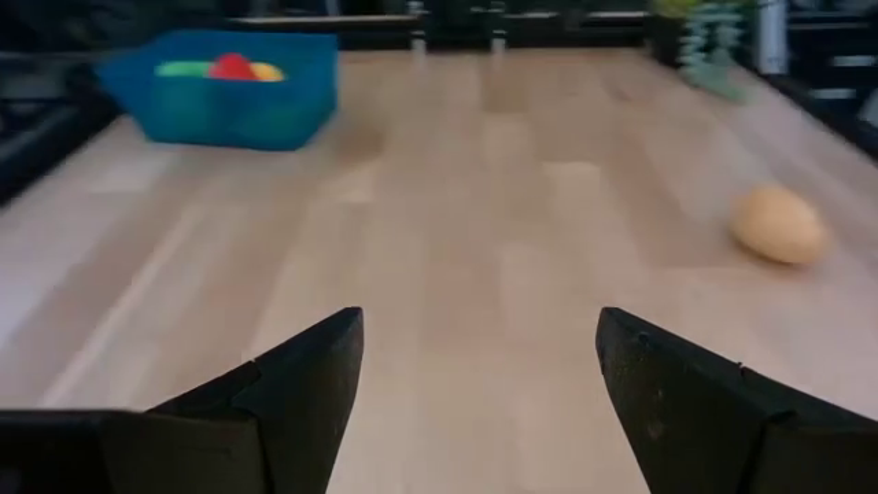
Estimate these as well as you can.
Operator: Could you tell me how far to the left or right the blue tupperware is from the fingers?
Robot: 22.8 centimetres left
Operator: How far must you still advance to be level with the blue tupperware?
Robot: about 30.4 centimetres
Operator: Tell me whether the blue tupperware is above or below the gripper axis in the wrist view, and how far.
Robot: 4.0 centimetres up
